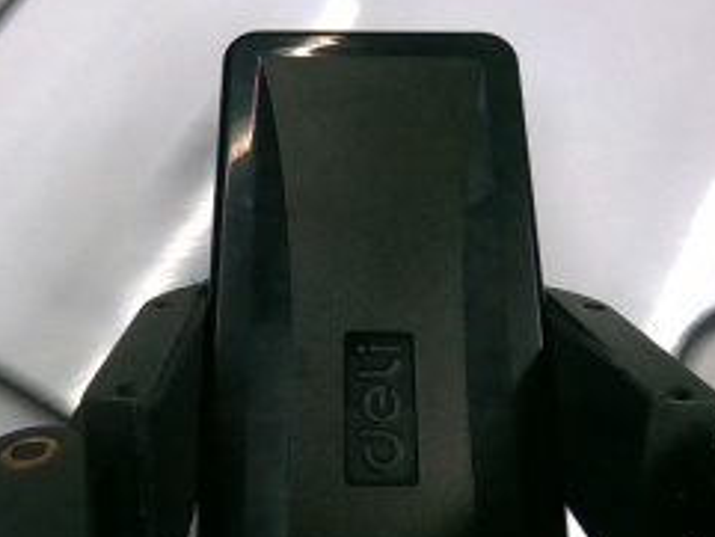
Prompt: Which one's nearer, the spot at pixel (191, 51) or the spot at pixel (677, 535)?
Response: The spot at pixel (677, 535)

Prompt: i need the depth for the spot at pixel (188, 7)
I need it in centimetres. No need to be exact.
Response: 15 cm

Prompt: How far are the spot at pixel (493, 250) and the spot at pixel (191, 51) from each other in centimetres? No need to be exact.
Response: 9 cm

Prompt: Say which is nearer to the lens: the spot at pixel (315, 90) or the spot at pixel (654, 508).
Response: The spot at pixel (654, 508)

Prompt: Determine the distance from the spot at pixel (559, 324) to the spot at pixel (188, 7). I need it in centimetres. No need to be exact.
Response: 11 cm

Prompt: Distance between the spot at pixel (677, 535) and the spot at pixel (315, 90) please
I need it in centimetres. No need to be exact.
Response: 7 cm

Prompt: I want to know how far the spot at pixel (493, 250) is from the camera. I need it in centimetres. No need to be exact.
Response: 9 cm

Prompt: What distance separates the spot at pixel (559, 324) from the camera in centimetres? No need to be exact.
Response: 8 cm

